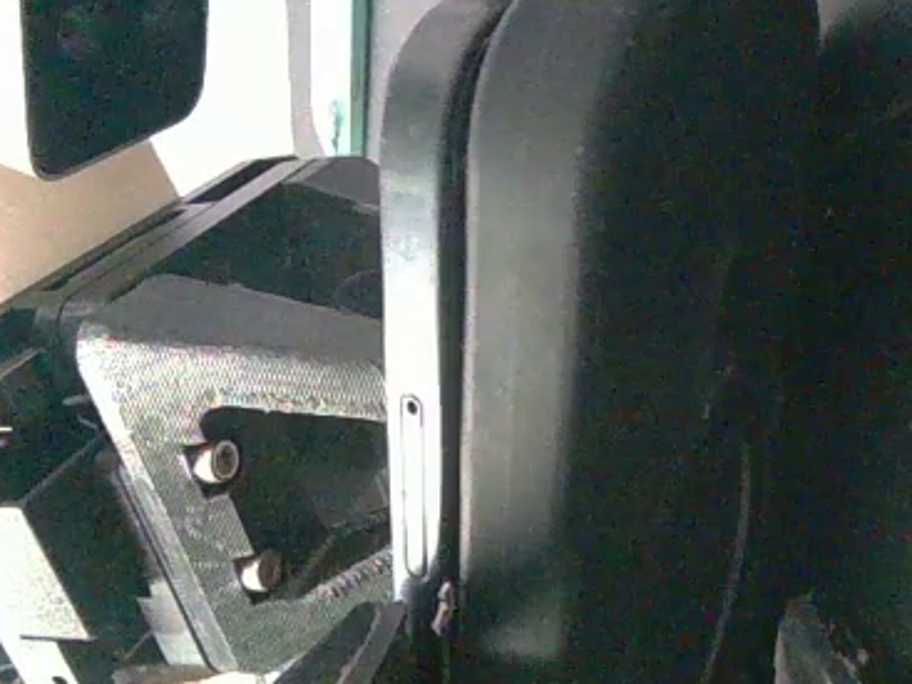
Horizontally, the gripper falls on this side of the slim phone at [421, 334] in the photo: right
The horizontal direction the slim phone at [421, 334] must move in the image to reach the thicker black case at [642, 356] is right.
